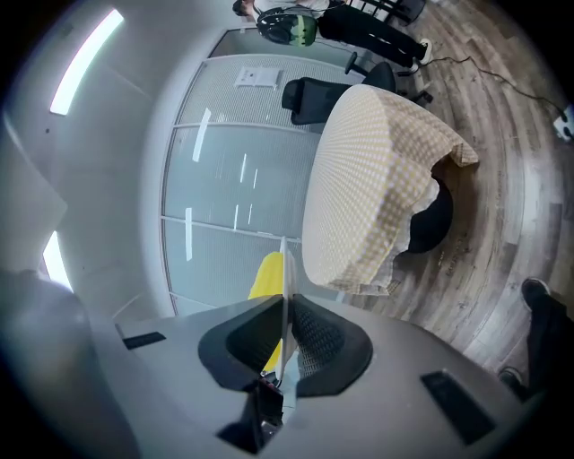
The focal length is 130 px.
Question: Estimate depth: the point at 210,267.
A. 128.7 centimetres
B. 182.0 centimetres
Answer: A. 128.7 centimetres

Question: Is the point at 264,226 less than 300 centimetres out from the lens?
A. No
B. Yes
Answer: B. Yes

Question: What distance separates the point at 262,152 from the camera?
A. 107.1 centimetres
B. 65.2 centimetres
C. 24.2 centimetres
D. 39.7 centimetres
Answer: A. 107.1 centimetres

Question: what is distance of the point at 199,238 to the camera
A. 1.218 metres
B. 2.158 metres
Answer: A. 1.218 metres

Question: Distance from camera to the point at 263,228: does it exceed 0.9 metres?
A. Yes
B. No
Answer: A. Yes

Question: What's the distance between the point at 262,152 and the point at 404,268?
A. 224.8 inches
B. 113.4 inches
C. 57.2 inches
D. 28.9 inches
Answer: C. 57.2 inches

